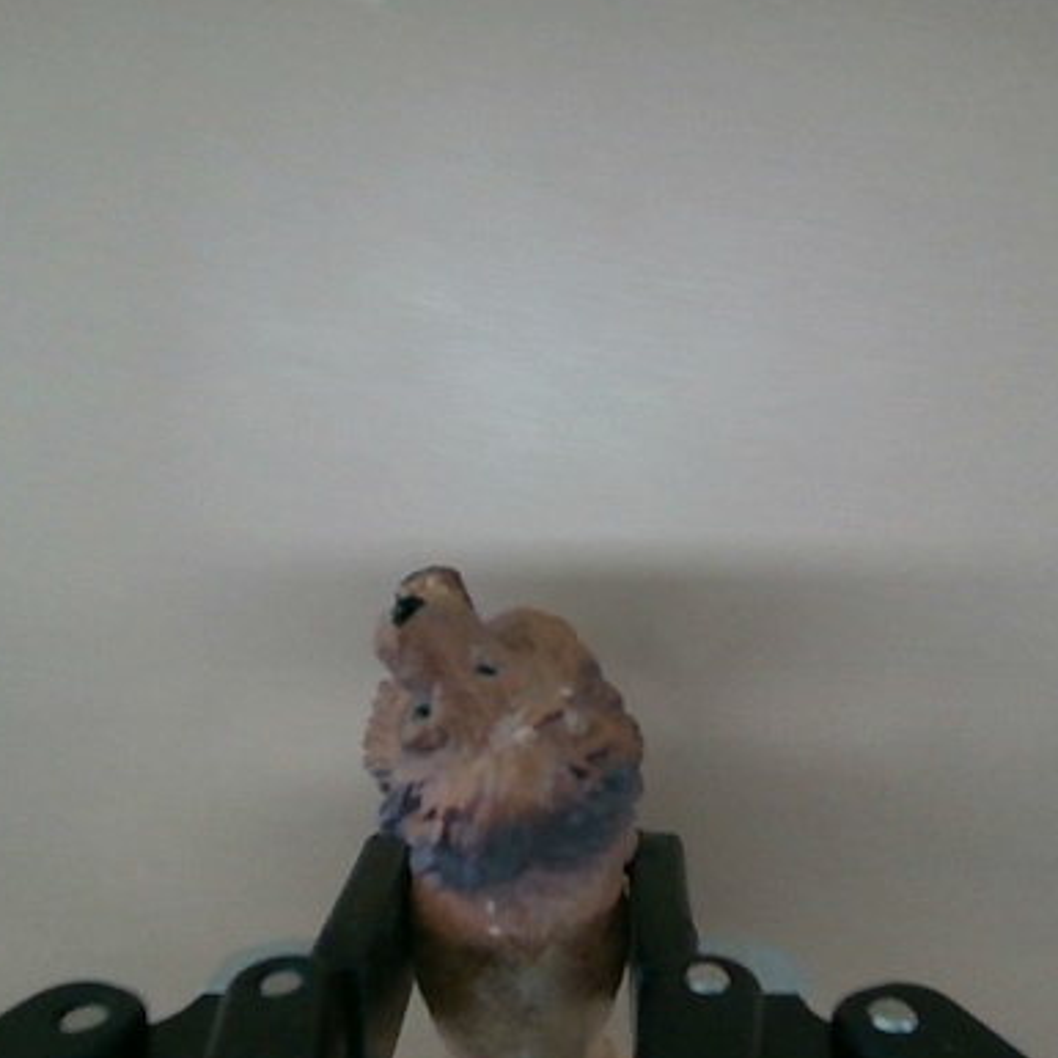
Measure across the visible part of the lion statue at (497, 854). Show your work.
Actual span ≈ 2.8 cm
Edges: (410, 854), (633, 854)
Span in pixels = 633 - 410 = 223 px
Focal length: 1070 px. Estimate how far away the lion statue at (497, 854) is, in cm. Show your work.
Depth = focal length · actual span / span in pixels = 1070 · 2.8 / 223 = 13.4 cm
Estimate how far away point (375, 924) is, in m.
0.134
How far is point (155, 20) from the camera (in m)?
0.283
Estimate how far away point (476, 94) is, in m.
0.283
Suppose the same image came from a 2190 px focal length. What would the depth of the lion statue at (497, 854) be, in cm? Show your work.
Depth = focal length · actual span / span in pixels = 2190 · 2.8 / 223 = 27.5 cm
